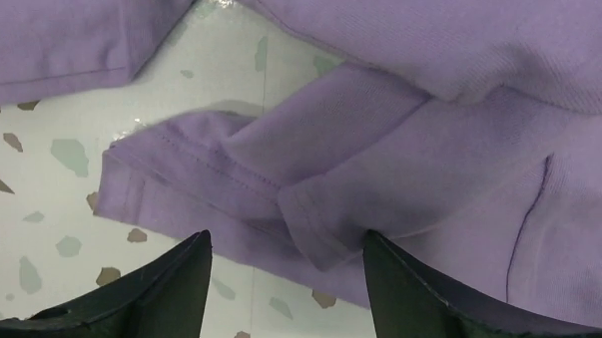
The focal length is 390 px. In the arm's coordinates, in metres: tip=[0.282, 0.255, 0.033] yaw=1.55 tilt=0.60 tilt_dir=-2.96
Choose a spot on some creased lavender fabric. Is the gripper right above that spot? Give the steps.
Creased lavender fabric: pixel (485, 186)
Where the gripper would land: (288, 237)
Offset right in the image ≈ 0.062 m
Offset up in the image ≈ 0.029 m
Image right, in the arm's axes = (cos(yaw), sin(yaw)) = (cos(1.55), sin(1.55)) = (0.021, 1.000)
Image up, in the arm's axes = (-sin(yaw), cos(yaw)) = (-1.000, 0.021)
Move = offset right · image right + offset up · image up = 0.062 · (0.021, 1.000) + 0.029 · (-1.000, 0.021) = (-0.028, 0.063) m
New position = tip + move = (0.282, 0.255) + (-0.028, 0.063) = (0.254, 0.318) m
Distance to move = √((-0.028)² + 0.063²) = 0.069 m
Lined up (within 0.02 m)? 0.069 ≥ 0.02, so no
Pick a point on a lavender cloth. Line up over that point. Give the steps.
Lavender cloth: pixel (59, 22)
Where the gripper would land: (288, 237)
Offset right in the image ≈ -0.094 m
Offset up in the image ≈ 0.082 m
Image right, in the arm's axes = (cos(yaw), sin(yaw)) = (cos(1.55), sin(1.55)) = (0.021, 1.000)
Image up, in the arm's axes = (-sin(yaw), cos(yaw)) = (-1.000, 0.021)
Move = offset right · image right + offset up · image up = -0.094 · (0.021, 1.000) + 0.082 · (-1.000, 0.021) = (-0.084, -0.092) m
New position = tip + move = (0.282, 0.255) + (-0.084, -0.092) = (0.198, 0.163) m
Distance to move = √((-0.084)² + (-0.092)²) = 0.125 m
Lined up before the move (within 0.02 m)? 0.125 ≥ 0.02, so no
